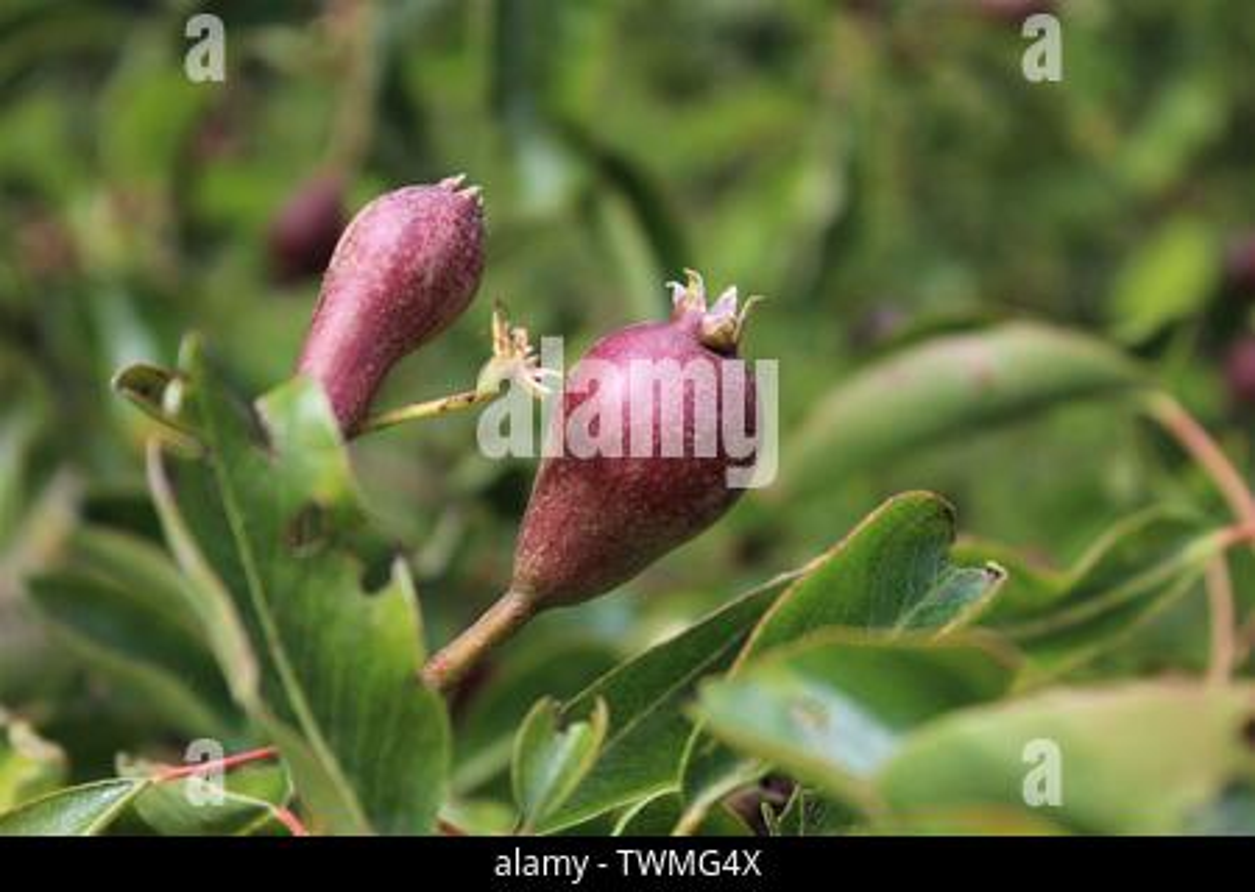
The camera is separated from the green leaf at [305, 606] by 12 in.
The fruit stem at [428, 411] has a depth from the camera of 12 in.
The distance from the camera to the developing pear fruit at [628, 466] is 12 in.
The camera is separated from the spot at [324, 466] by 12 in.
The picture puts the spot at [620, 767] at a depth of 12 in.
